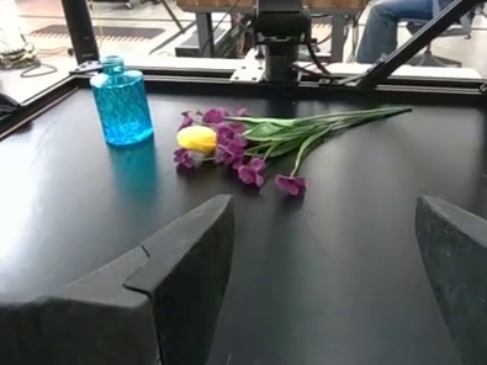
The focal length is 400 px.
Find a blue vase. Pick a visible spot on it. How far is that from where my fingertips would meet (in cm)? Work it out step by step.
Where the fingertips would meet: pixel (330, 216), depth ~ 11.0 cm
Blue vase: pixel (116, 85), depth ~ 49.7 cm
Forward = object depth - fingertip depth = 49.7 - 11.0 = 38.7 cm
Right of the fingertips ~ -23.1 cm
Down from the fingertips ~ -9.6 cm
Straight-line distance = sqrt(forward**2 + right**2 + down**2) = sqrt(38.7**2 + (-23.1)**2 + (-9.6)**2) = 46.1 cm
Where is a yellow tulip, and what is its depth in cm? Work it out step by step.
Position in the image: (196, 137)
Edge pixels: (178, 139), (216, 139)
Size in pixels = 216 - 178 = 38 px
True size ~ 4.6 cm
Depth = focal length * true size / size in pixels = 400 * 4.6 / 38 = 48.4 cm
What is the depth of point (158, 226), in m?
0.386
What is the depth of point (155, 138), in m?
0.538
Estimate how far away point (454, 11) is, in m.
0.575
